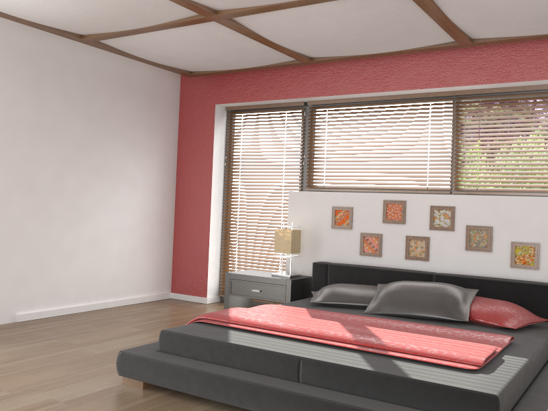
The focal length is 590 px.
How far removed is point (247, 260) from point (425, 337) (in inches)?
126

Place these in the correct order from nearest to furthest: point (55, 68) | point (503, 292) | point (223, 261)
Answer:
1. point (503, 292)
2. point (55, 68)
3. point (223, 261)

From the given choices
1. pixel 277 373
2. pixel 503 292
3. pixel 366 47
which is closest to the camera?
pixel 277 373

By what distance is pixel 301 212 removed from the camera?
219 inches

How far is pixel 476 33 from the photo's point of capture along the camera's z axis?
4.39 metres

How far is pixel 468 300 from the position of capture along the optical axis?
163 inches

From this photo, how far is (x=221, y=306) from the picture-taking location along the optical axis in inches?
240

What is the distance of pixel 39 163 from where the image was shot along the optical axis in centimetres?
503

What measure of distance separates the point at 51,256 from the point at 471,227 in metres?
3.54

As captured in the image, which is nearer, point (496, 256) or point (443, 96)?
point (496, 256)

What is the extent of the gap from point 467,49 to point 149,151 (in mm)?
3225

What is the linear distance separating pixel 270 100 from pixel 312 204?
1.18 m

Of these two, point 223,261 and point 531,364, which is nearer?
point 531,364

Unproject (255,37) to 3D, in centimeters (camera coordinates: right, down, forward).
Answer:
(-14, -132, 463)

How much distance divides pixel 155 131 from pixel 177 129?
352mm

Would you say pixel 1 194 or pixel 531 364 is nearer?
pixel 531 364

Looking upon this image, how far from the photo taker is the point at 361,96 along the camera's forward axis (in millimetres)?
5533

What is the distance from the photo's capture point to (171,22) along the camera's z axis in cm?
435

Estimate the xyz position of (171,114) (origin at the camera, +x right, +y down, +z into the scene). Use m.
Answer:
(-1.11, -0.98, 6.42)

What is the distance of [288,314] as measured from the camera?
12.4 feet

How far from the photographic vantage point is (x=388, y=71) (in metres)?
5.25

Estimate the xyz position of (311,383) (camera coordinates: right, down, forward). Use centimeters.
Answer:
(18, 86, 288)

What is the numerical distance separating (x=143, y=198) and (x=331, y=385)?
12.4 ft
